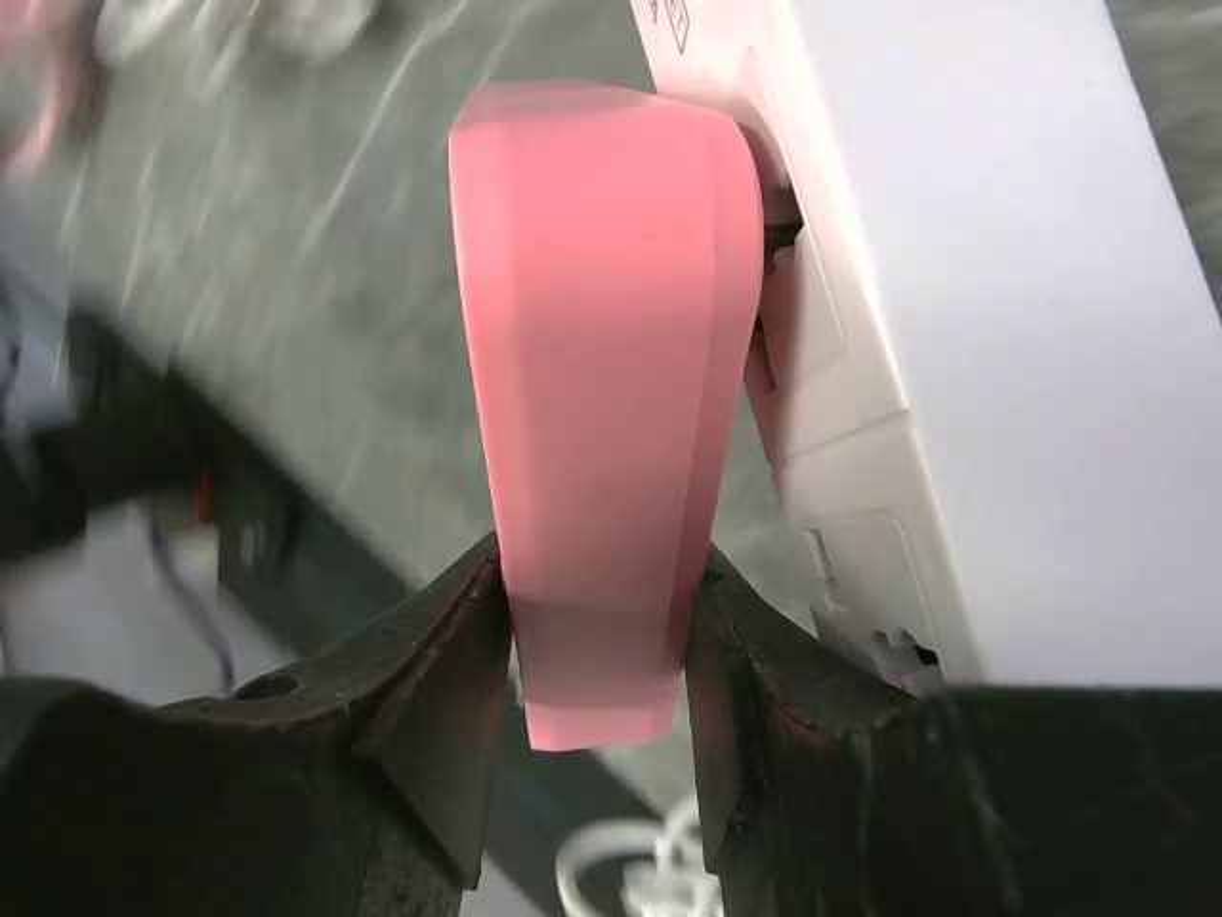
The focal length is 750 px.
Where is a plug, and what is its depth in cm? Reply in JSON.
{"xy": [594, 383], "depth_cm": 8.2}
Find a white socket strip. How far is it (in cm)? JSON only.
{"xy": [955, 344], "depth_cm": 6.7}
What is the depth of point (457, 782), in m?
0.100
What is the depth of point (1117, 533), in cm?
6.6
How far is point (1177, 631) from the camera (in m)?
0.065
